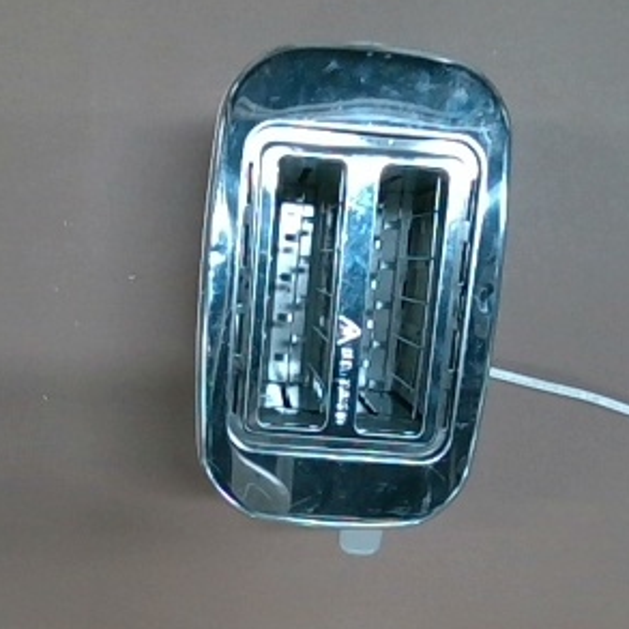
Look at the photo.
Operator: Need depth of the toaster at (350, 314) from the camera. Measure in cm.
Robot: 43.2 cm
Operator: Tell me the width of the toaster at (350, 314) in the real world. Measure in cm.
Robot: 15.7 cm
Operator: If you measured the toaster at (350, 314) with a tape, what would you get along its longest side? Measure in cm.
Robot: 24.6 cm
